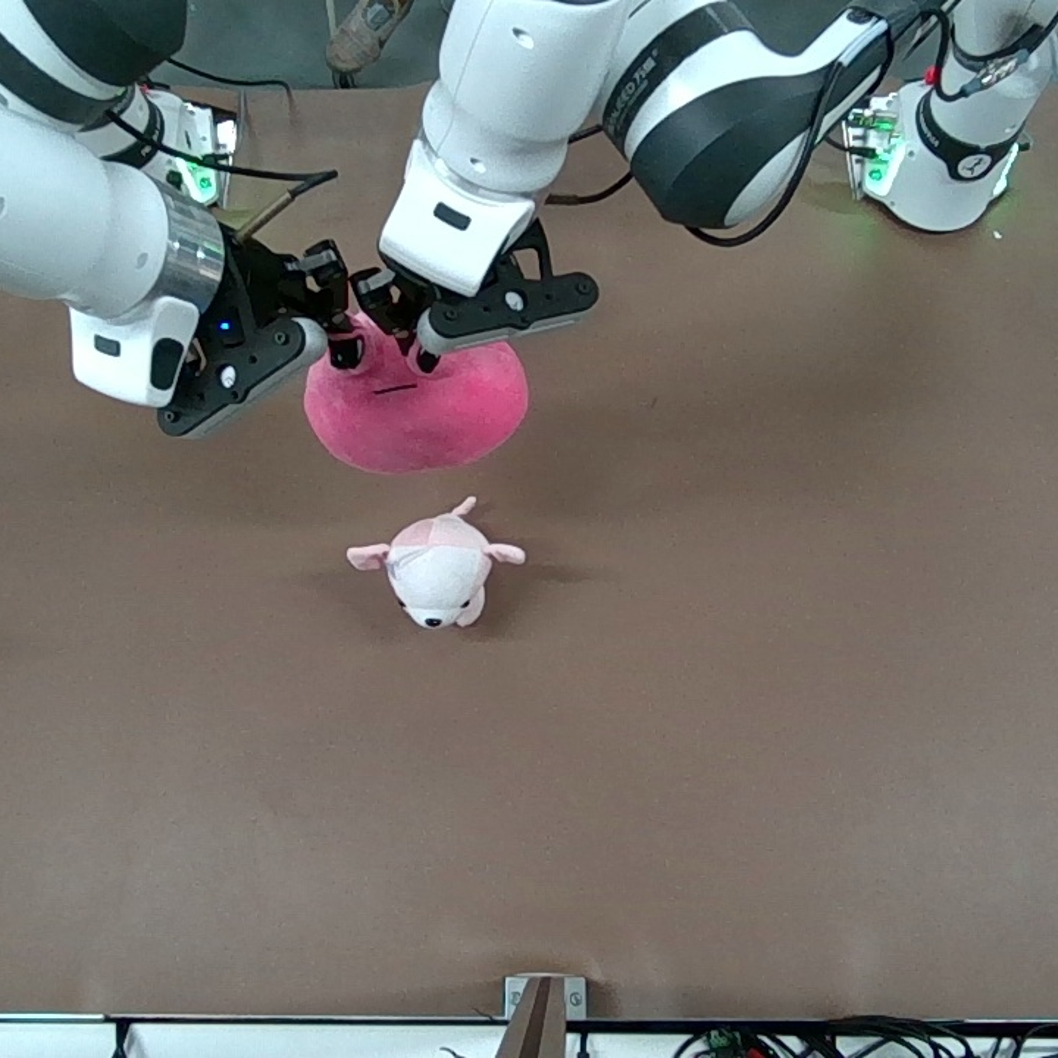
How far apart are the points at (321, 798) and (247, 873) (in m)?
0.104
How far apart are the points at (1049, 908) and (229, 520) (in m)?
0.986
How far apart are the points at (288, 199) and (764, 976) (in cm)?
111.1
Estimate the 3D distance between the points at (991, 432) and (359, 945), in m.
0.930
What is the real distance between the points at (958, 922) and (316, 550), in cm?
79.6
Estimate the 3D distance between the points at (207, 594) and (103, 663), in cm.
13.6
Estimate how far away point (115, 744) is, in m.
1.060
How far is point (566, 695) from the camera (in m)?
1.069
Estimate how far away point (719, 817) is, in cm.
102.1
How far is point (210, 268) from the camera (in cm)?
56.4
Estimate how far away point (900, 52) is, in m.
0.539
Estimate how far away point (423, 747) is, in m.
1.054
